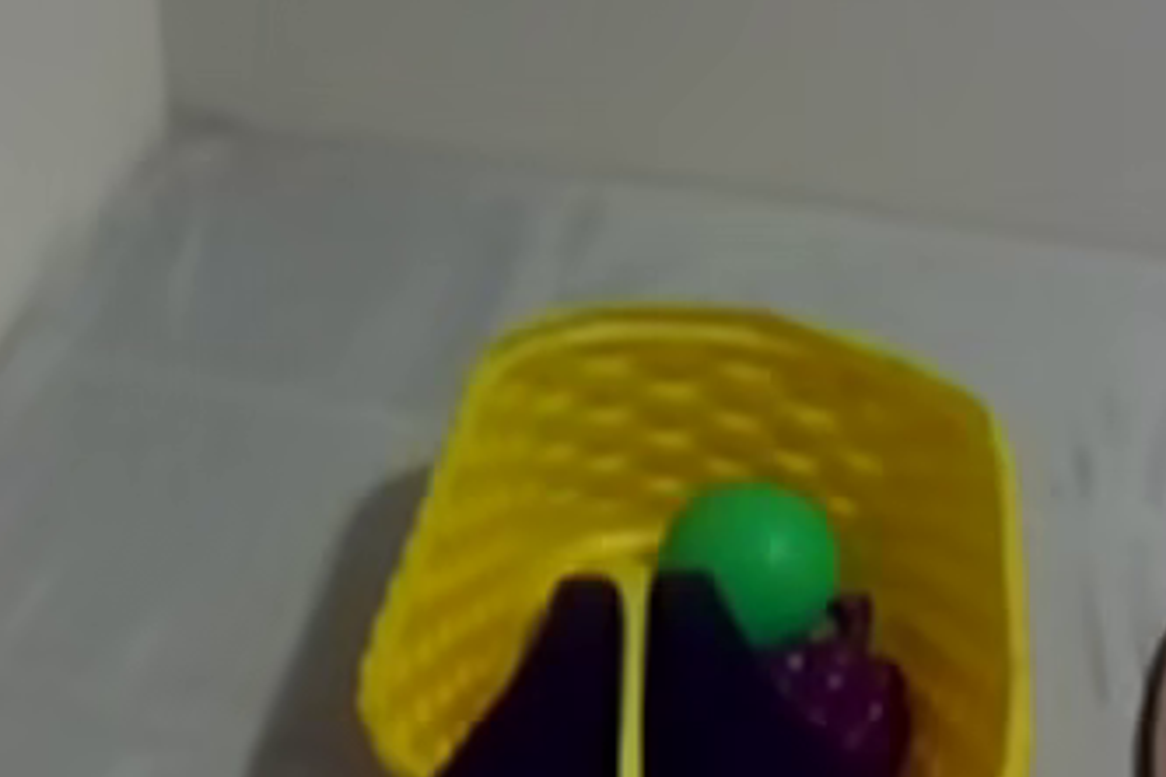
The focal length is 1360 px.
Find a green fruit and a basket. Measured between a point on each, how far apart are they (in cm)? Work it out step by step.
Green fruit: pixel (754, 540), depth ≈ 46.8 cm
Basket: pixel (632, 404), depth ≈ 50.9 cm
Offset across the image ≈ 6.1 cm
Depth offset = 50.9 - 46.8 = 4.1 cm
Total distance = √(offset across the image² + depth offset²) = √(6.1² + 4.1²) = 7.3 cm
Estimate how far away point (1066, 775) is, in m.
0.457
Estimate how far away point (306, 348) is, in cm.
63.4
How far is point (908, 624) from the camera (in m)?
0.470
